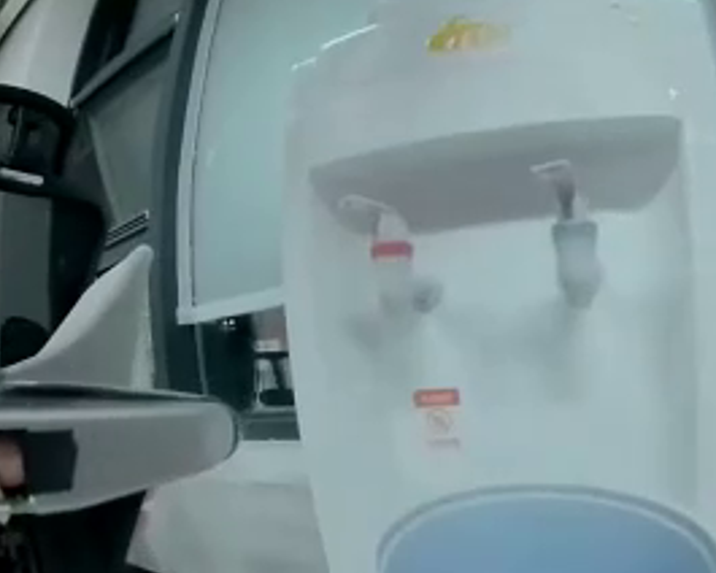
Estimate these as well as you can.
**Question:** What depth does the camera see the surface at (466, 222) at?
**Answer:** 282 mm

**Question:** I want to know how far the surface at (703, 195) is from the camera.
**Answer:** 180 mm

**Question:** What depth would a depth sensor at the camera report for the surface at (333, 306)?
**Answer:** 312 mm

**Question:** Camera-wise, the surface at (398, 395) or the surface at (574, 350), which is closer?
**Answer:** the surface at (574, 350)

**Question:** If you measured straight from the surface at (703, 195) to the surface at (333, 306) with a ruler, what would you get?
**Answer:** 256 mm

